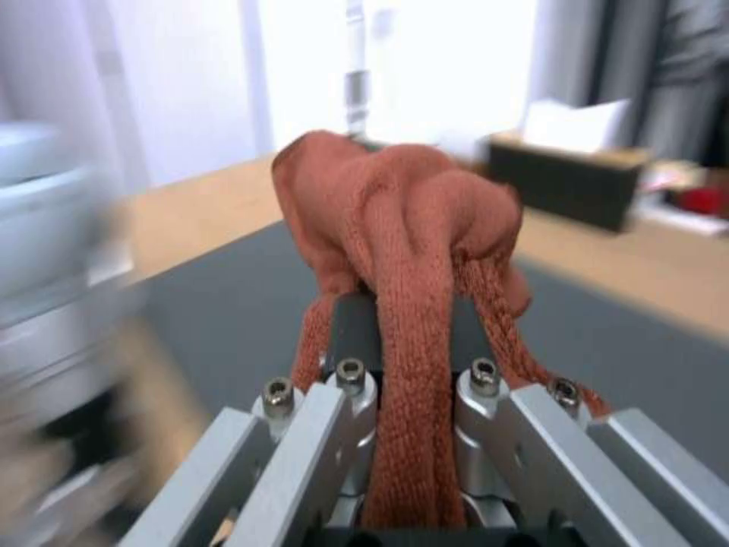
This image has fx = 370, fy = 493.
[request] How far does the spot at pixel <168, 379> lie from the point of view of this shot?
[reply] Roughly 35.7 centimetres.
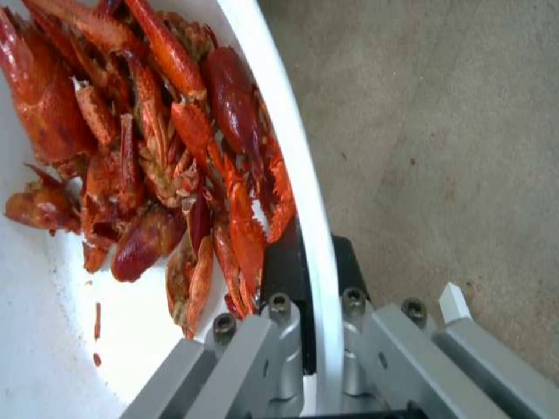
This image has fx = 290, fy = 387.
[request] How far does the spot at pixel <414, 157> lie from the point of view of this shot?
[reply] Roughly 67.9 centimetres.
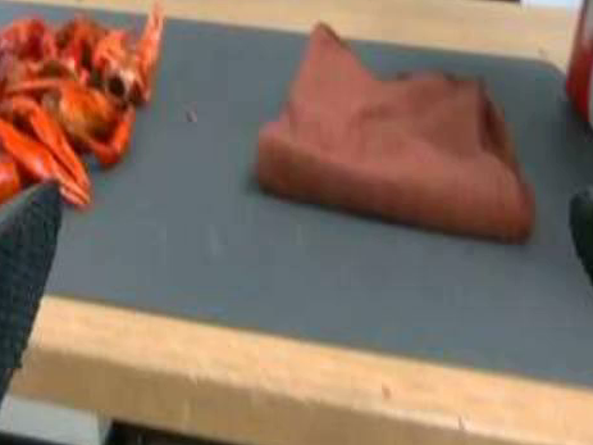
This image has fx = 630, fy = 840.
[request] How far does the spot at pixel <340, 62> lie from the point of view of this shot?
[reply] Roughly 44.7 centimetres.
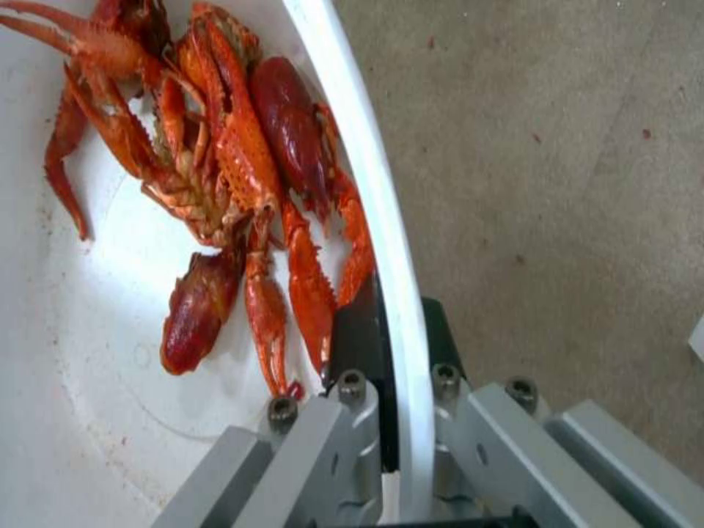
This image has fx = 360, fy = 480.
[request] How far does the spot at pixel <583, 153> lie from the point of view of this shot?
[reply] Roughly 60.5 centimetres.
